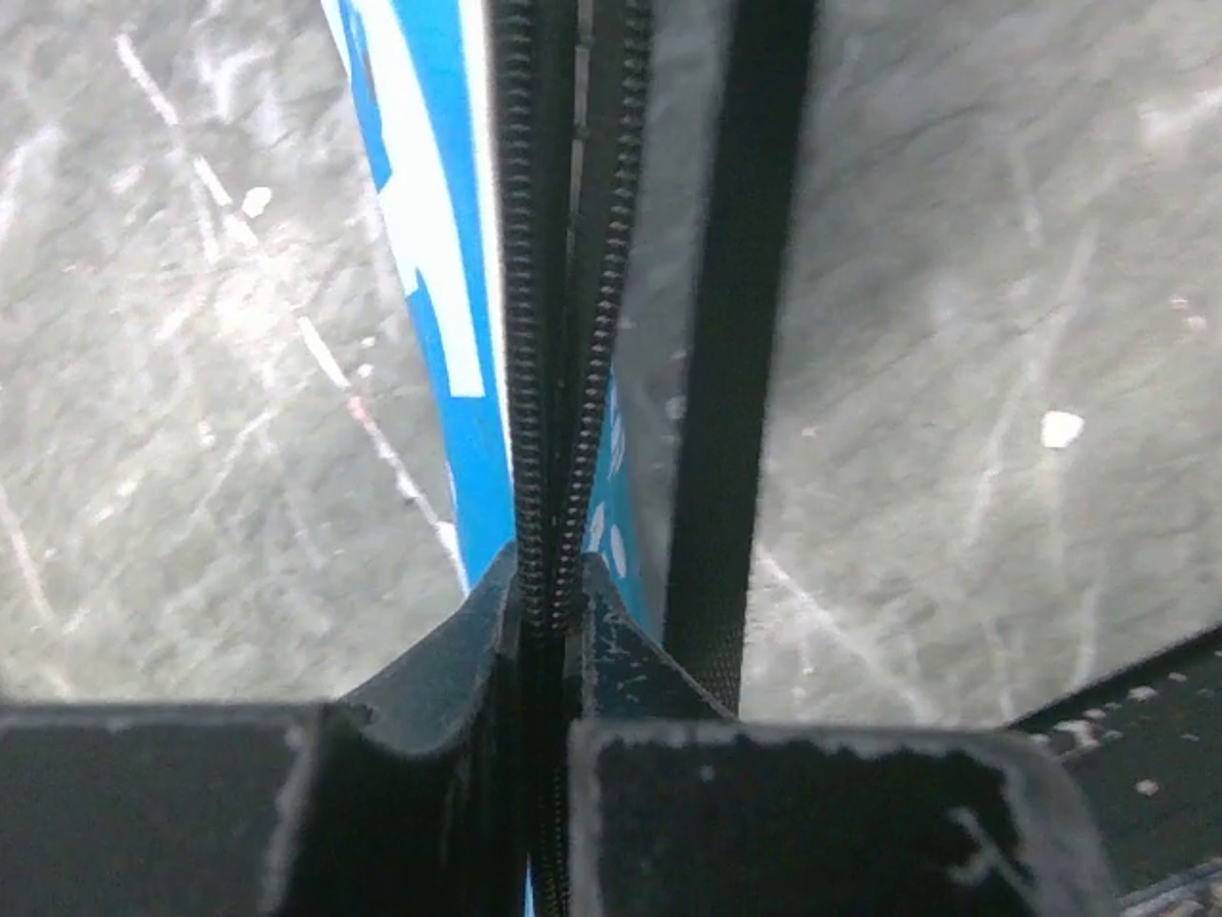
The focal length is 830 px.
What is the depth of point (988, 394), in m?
0.231
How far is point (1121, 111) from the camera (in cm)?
21.3
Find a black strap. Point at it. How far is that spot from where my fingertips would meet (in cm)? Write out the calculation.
Where the fingertips would meet: at (559, 560), depth ≈ 14.9 cm
Black strap: at (745, 128), depth ≈ 22.6 cm
Ahead = object depth − fingertip depth = 22.6 − 14.9 = 7.7 cm
Right of the fingertips ≈ 4.8 cm
Down from the fingertips ≈ -11.0 cm
Straight-line distance = √(ahead² + right² + down²) = √(7.7² + 4.8² + (-11.0)²) = 14.3 cm
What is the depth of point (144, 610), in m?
0.280
